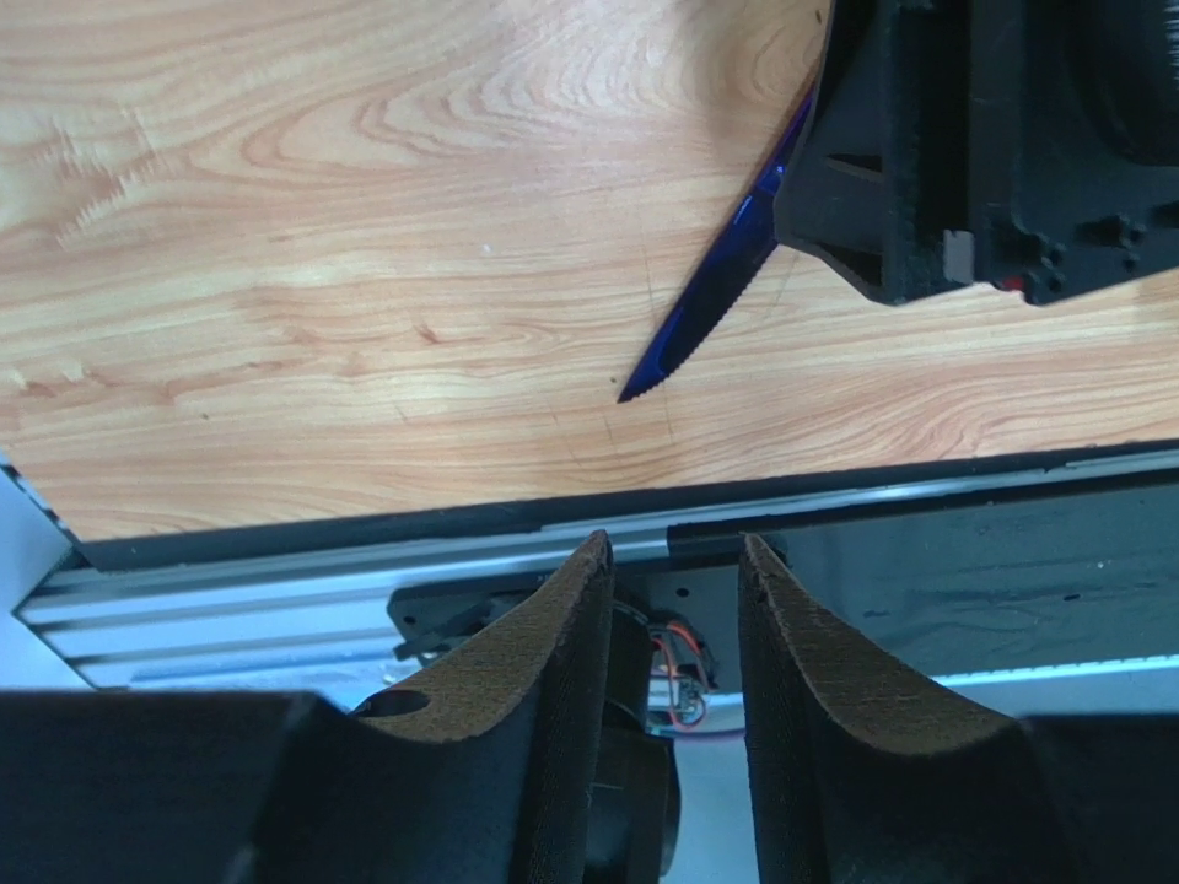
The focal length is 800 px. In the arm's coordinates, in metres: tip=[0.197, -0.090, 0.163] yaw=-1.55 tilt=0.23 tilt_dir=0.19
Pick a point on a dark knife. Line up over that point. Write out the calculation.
Dark knife: pixel (742, 249)
Where the gripper would land: (698, 224)
Offset right in the picture ≈ 0.016 m
Offset up in the picture ≈ -0.009 m
Picture right, in the arm's axes = (cos(yaw), sin(yaw)) = (cos(-1.55), sin(-1.55)) = (0.021, -1.000)
Picture up, in the arm's axes = (-sin(yaw), cos(yaw)) = (1.000, 0.021)
Move = offset right × picture right + offset up × picture up = 0.016 × (0.021, -1.000) + (-0.009) × (1.000, 0.021) = (-0.009, -0.016) m
New position = tip + move = (0.197, -0.090) + (-0.009, -0.016) = (0.188, -0.106) m
Length of the move = √((-0.009)² + (-0.016)²) = 0.018 m
Lined up to begin with (within 0.02 m)? 0.018 < 0.02, so yes
